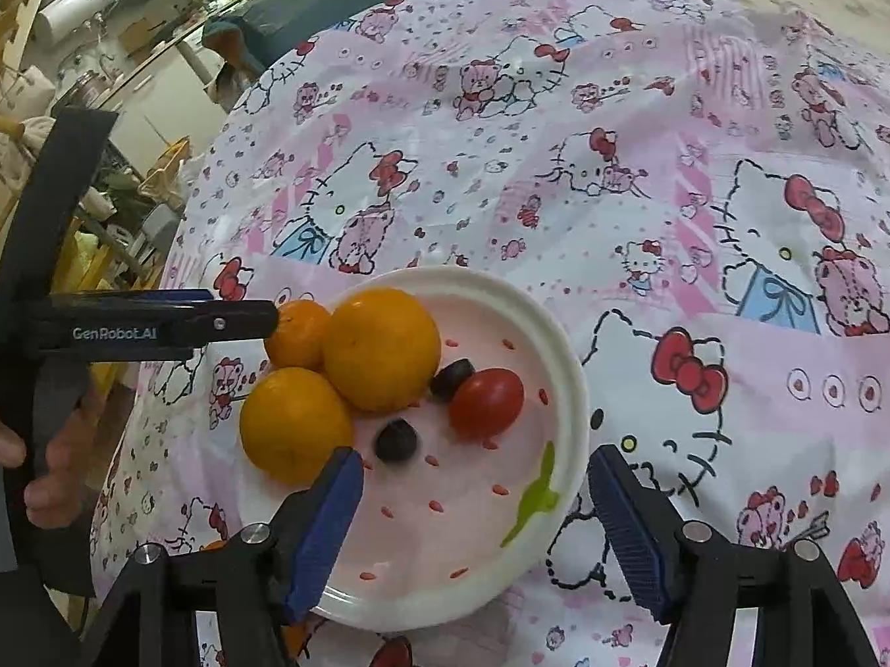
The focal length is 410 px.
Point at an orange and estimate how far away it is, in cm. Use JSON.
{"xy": [380, 340], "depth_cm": 19.0}
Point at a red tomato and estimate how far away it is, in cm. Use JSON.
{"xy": [486, 405], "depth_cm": 18.4}
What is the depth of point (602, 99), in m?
0.278
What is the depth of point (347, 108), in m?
0.338
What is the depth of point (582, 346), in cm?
20.0
